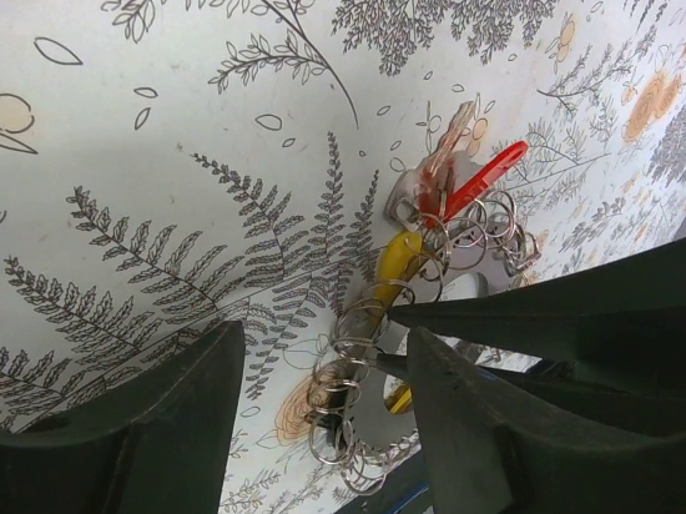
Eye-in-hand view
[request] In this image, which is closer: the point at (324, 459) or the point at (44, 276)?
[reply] The point at (44, 276)
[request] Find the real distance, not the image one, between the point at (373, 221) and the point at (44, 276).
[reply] 10.8cm
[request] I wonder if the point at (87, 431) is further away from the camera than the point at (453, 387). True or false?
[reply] False
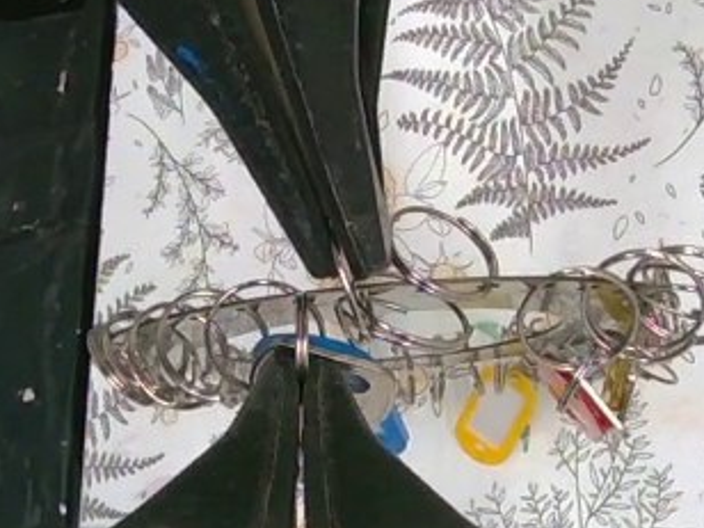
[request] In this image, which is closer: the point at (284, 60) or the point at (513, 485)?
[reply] The point at (284, 60)
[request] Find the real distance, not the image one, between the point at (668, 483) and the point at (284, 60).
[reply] 25.5cm
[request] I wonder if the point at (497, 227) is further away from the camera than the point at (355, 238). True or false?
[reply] True
